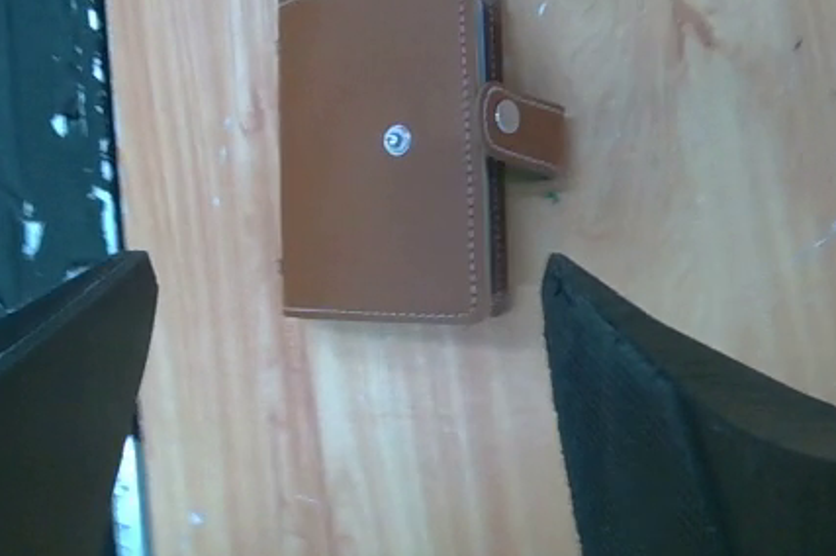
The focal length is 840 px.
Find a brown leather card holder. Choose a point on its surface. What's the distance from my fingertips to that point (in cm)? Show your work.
Where the fingertips would meet: at (339, 274), depth ≈ 14.9 cm
Brown leather card holder: at (412, 128), depth ≈ 23.9 cm
Ahead = object depth - fingertip depth = 23.9 - 14.9 = 9.0 cm
Right of the fingertips ≈ 1.7 cm
Down from the fingertips ≈ -3.0 cm
Straight-line distance = sqrt(ahead^2 + right^2 + down^2) = sqrt(9.0^2 + 1.7^2 + (-3.0)^2) = 9.6 cm
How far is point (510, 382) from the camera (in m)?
0.261
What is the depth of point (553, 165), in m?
0.245
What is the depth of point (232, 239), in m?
0.295
